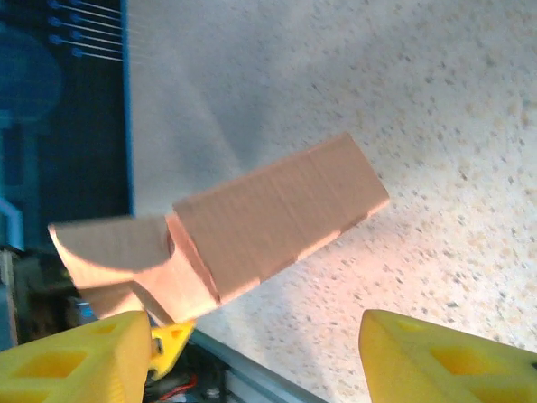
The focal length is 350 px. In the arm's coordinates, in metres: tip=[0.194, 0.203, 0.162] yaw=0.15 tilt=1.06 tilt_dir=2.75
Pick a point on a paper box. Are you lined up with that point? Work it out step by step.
Paper box: at (177, 266)
Where the gripper would land if it went straight down: (507, 266)
Error right in the image ≈ -0.053 m
Error up in the image ≈ 0.008 m
Image right, in the arm's axes = (cos(yaw), sin(yaw)) = (cos(0.15), sin(0.15)) = (0.989, 0.149)
Image up, in the arm's axes = (-sin(yaw), cos(yaw)) = (-0.149, 0.989)
Move = error right · image right + error up · image up = -0.053 · (0.989, 0.149) + 0.008 · (-0.149, 0.989) = (-0.054, 0.000) m
Goal = tip + move = (0.194, 0.203) + (-0.054, 0.000) = (0.140, 0.203) m
Distance to move = √((-0.054)² + 0.000²) = 0.054 m
Lined up (within 0.02 m)? 0.054 ≥ 0.02, so no
